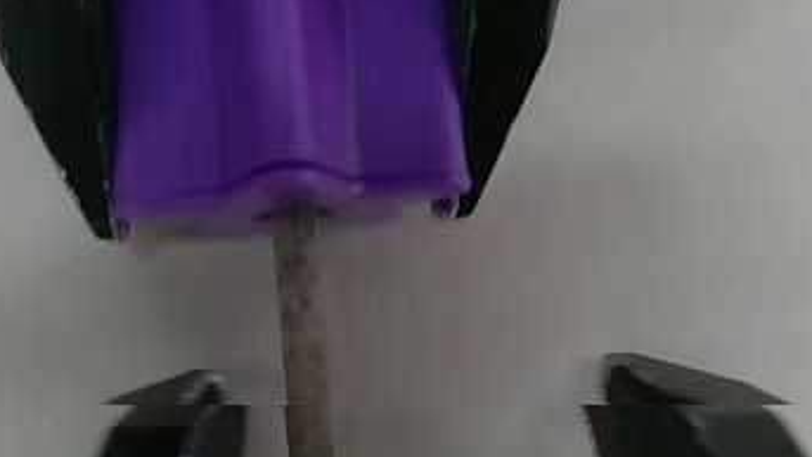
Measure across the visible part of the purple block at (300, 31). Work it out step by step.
Physical span ≈ 2.8 cm
Endpoints: (117, 46), (443, 20)
Span in pixels = sqrt((443 - 117)^2 + (46 - 20)^2) = 327 px
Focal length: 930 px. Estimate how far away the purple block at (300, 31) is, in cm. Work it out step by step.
Depth = focal length * physical span / span in pixels = 930 * 2.8 / 327 = 8.0 cm
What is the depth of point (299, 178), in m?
0.08
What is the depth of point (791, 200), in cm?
10.9
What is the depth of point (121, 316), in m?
0.10
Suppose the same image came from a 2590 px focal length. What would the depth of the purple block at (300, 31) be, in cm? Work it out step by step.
Depth = focal length * physical span / span in pixels = 2590 * 2.8 / 327 = 22.2 cm
